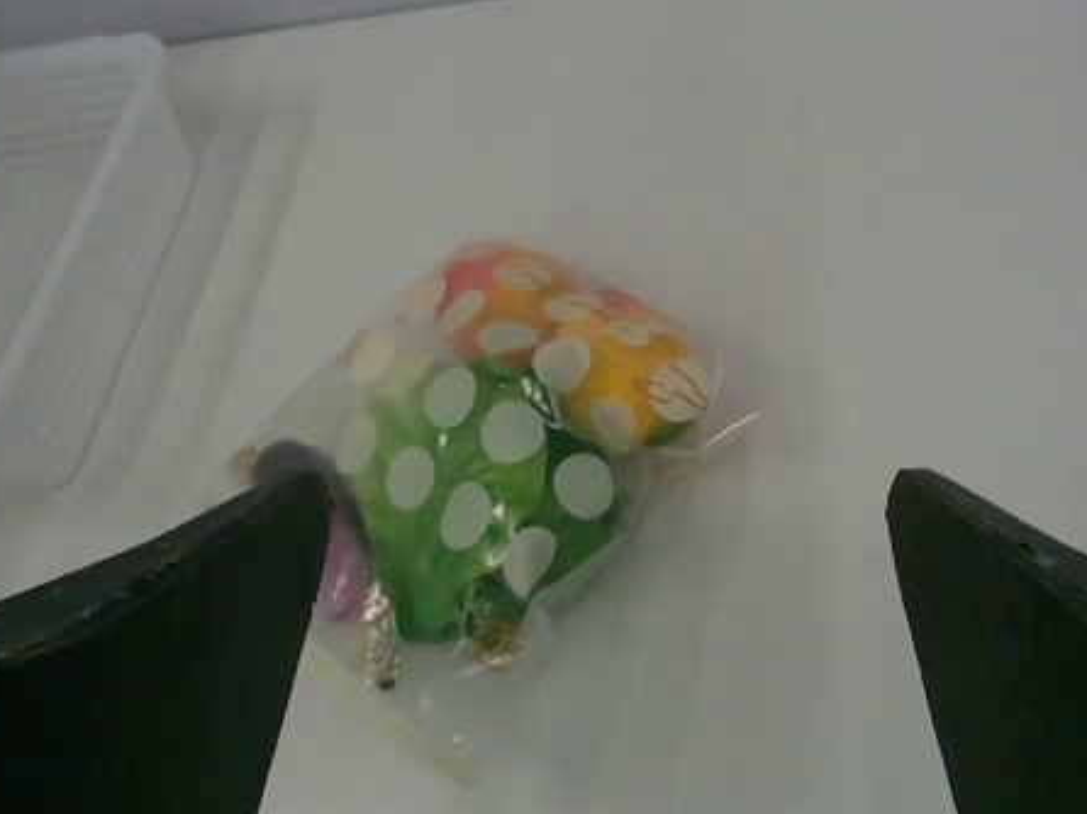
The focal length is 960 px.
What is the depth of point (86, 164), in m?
0.776
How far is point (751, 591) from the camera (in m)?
0.466
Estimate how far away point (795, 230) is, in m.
0.576
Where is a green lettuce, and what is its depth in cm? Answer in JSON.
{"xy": [471, 495], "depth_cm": 41.9}
